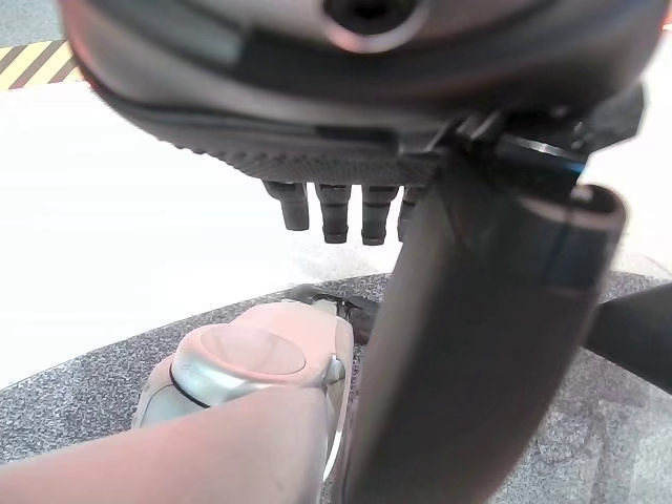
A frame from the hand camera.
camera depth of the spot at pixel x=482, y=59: 0.045 m
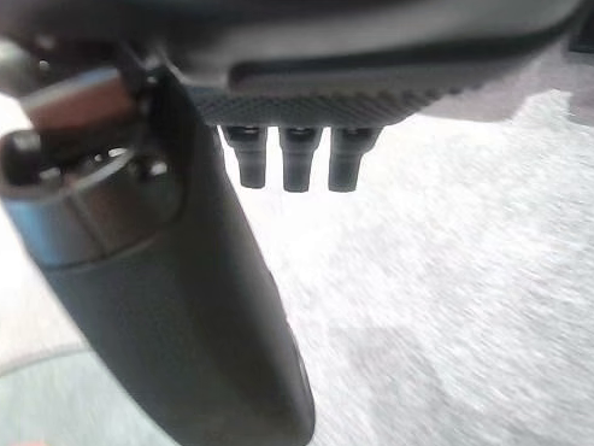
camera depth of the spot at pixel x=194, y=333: 0.063 m
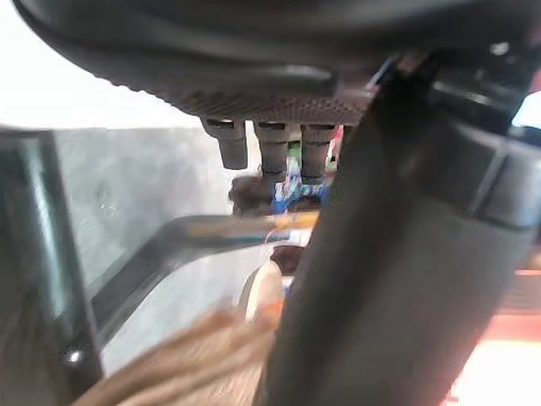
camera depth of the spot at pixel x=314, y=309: 0.067 m
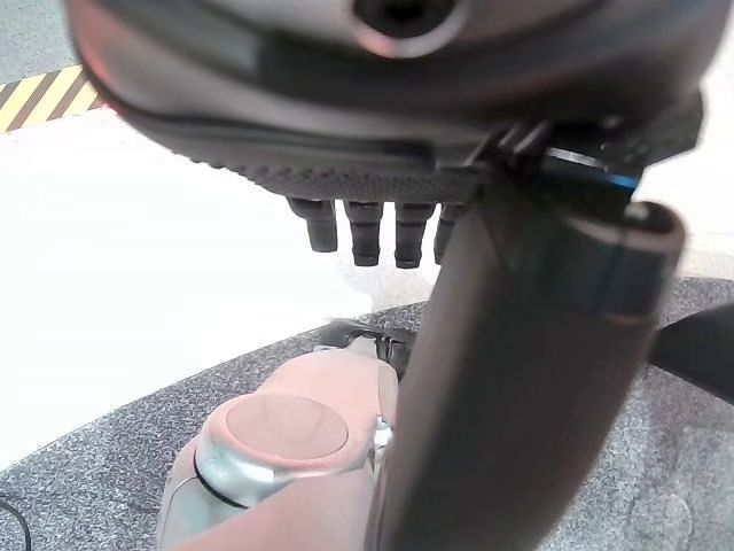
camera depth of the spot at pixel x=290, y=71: 0.047 m
